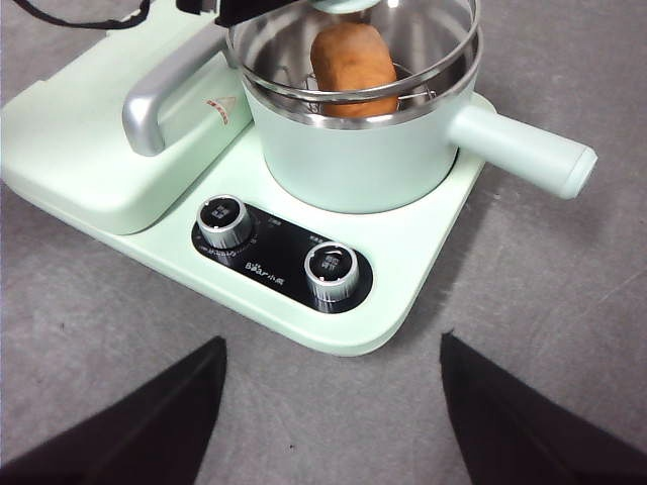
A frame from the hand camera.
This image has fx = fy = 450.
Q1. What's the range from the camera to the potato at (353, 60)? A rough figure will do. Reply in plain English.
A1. Its depth is about 293 millimeters.

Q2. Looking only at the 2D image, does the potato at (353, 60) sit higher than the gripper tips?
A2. Yes.

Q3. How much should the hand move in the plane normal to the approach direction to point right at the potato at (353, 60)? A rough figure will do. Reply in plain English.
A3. Translate 13 millimeters right and 74 millimeters up.

